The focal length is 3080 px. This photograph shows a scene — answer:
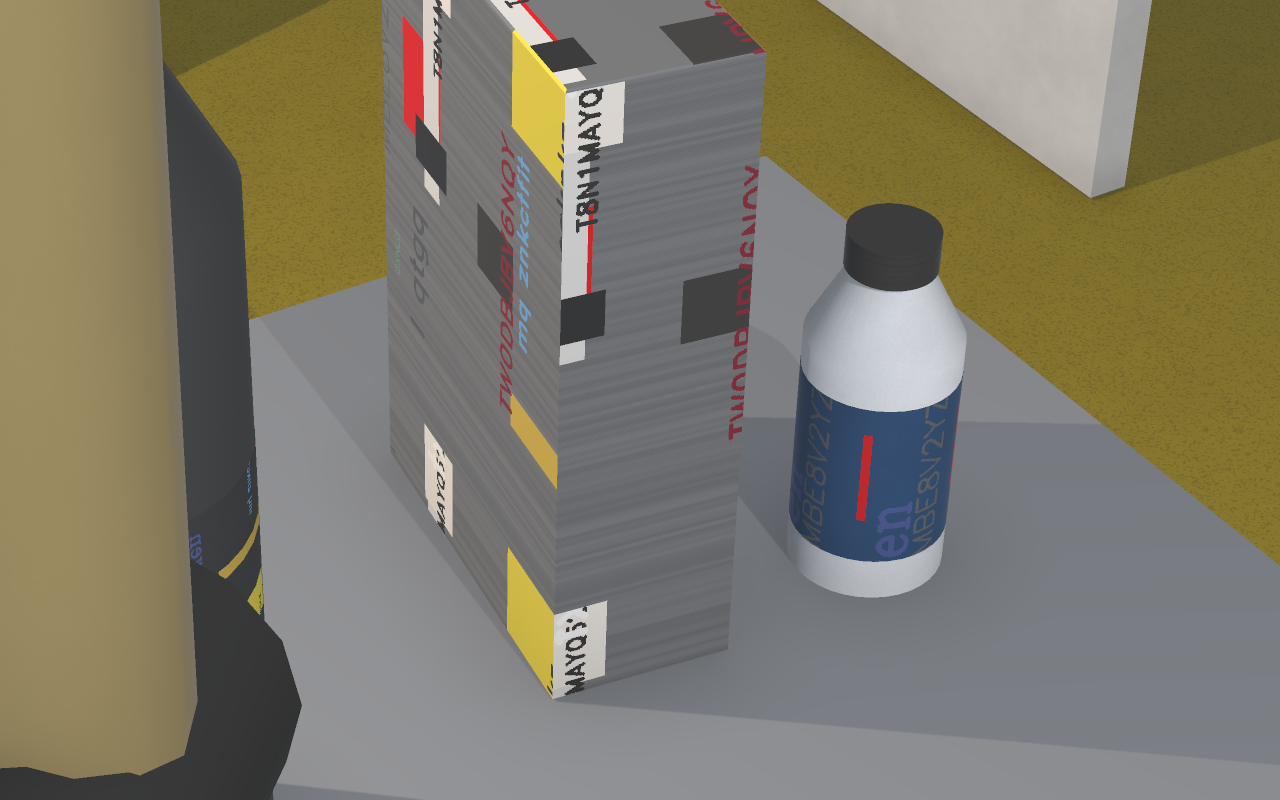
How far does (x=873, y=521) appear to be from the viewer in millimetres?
981

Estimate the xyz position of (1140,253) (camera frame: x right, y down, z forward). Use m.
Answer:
(0.375, -0.110, 2.303)

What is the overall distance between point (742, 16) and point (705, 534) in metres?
1.677

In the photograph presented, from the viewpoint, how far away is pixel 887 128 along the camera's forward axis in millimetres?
2438

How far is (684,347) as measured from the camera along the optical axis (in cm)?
89.6

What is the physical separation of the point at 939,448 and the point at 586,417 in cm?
13.7

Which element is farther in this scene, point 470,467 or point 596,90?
point 470,467

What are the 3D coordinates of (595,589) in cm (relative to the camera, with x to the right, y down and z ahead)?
(-1.4, 5.8, 93.5)

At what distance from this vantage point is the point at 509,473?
94.2cm

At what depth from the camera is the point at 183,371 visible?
746 mm

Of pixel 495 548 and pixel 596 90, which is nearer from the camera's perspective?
pixel 596 90

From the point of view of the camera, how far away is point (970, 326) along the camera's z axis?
112.8 centimetres

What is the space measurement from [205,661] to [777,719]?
0.317m

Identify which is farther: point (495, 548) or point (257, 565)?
point (495, 548)

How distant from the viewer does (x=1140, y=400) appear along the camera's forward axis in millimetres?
2150

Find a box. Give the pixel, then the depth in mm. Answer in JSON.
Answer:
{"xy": [575, 311], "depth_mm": 870}

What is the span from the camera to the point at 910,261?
3.072 feet

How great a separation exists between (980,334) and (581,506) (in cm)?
26.0
